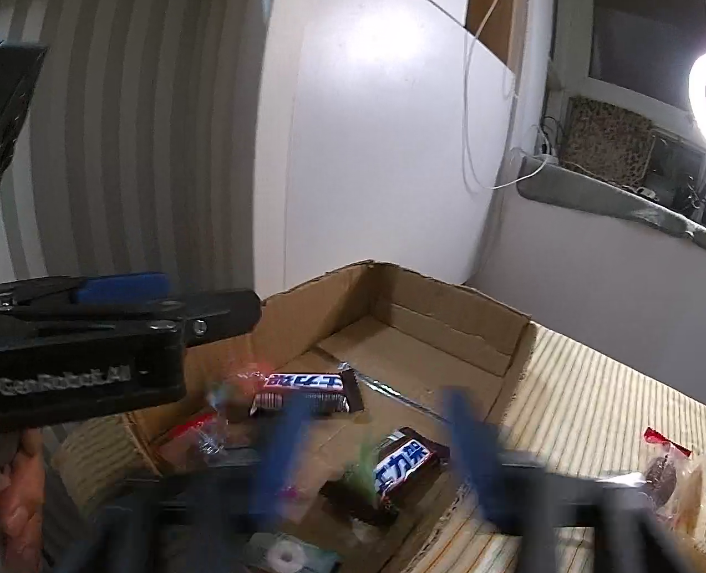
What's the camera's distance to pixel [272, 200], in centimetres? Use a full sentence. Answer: Relative to the camera, pixel [272, 200] sits at a depth of 27.6 centimetres.
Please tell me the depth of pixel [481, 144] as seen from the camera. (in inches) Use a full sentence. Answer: The depth of pixel [481, 144] is 22.8 inches.
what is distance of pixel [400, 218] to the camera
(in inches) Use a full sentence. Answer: From the lens, pixel [400, 218] is about 18.2 inches away.
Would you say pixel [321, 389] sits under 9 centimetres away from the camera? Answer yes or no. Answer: No
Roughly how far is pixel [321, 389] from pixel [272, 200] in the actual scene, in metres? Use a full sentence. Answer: The distance of pixel [321, 389] from pixel [272, 200] is about 0.159 metres.
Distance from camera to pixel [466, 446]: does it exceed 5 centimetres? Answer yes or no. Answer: Yes
